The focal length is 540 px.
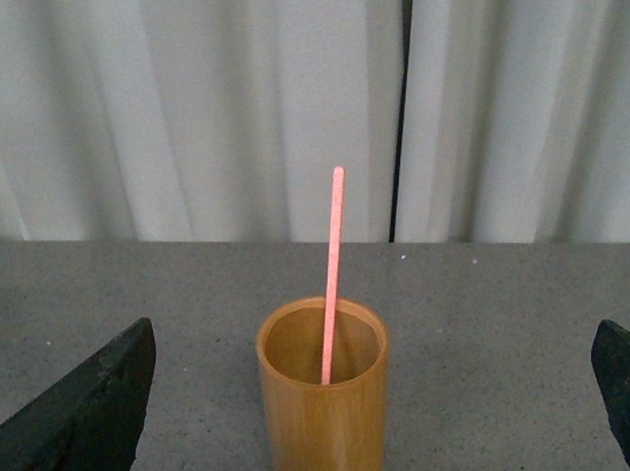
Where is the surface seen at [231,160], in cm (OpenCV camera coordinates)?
(-9.6, -8.7, 61.6)

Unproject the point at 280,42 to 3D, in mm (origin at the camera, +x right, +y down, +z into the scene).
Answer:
(-35, -194, 530)

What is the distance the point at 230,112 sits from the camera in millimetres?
586

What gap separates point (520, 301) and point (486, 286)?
38mm

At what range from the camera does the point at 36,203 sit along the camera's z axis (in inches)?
25.56

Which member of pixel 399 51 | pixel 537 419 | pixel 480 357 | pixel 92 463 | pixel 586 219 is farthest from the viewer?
pixel 586 219

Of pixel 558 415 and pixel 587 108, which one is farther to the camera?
pixel 587 108

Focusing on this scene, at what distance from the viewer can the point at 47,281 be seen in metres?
0.598

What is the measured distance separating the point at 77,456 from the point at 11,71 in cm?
59.4

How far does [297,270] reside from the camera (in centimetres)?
60.5

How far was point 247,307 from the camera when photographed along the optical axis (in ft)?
1.805

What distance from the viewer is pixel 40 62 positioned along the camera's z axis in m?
0.560

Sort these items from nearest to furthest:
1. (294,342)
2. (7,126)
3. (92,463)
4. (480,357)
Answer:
(92,463), (294,342), (480,357), (7,126)

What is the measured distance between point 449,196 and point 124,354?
57.9cm

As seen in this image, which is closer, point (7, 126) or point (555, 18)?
point (555, 18)

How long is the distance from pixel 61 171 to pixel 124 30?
0.661 feet

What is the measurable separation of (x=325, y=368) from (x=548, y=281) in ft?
1.101

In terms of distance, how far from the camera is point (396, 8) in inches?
20.54

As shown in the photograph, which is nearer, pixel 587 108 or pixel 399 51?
pixel 399 51

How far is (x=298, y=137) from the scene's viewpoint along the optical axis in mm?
586

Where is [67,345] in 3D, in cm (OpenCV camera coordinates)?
(-23.5, 10.5, 51.3)

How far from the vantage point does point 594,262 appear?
1.991 feet

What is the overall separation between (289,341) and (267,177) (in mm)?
330
